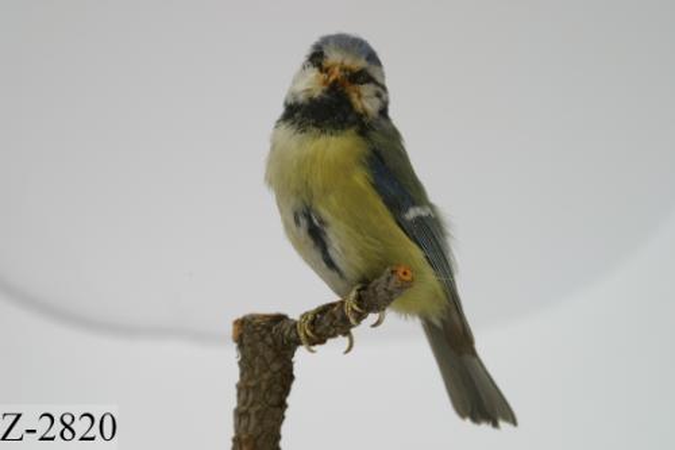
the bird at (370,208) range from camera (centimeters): 32.3
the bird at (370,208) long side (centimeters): 10.3
